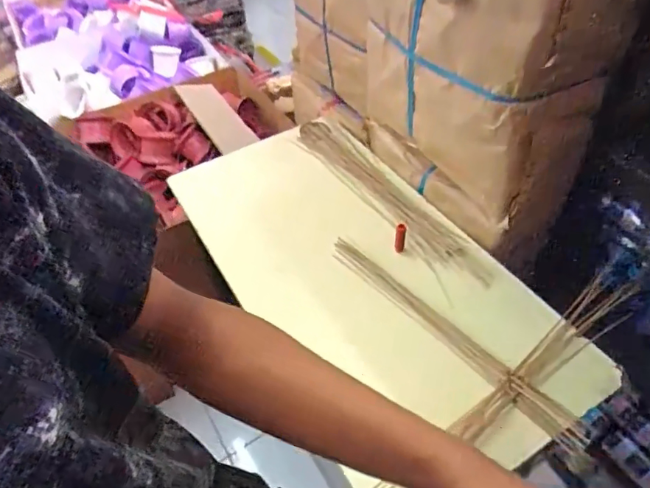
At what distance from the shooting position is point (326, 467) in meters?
1.219

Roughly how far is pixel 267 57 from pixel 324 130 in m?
1.869

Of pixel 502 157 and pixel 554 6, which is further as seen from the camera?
pixel 502 157

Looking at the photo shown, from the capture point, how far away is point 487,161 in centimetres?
73.5

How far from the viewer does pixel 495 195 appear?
77.6 cm

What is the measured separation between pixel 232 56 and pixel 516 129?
1.893m

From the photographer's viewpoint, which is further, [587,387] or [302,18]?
[302,18]

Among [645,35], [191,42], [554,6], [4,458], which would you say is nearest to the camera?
[4,458]

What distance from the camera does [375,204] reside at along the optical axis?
93.9 cm

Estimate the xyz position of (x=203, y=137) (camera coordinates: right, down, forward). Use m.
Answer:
(-0.352, -0.308, 1.407)

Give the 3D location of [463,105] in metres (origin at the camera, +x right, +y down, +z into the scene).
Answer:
(0.198, -0.199, 0.697)

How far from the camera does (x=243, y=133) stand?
4.567 feet

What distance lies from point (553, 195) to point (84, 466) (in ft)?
2.331

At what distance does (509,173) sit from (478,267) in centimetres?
15.9

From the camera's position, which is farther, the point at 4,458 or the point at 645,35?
the point at 645,35

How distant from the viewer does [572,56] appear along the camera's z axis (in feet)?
1.979

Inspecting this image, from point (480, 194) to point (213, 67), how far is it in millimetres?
1264

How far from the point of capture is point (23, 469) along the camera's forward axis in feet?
0.643

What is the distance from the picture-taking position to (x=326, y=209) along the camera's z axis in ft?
3.107

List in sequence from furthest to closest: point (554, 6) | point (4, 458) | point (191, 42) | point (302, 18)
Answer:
point (191, 42) → point (302, 18) → point (554, 6) → point (4, 458)

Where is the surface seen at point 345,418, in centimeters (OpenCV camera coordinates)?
(1.4, 11.9, 33.4)

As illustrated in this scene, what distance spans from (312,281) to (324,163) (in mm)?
314

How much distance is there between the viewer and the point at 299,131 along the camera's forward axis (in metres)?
1.103
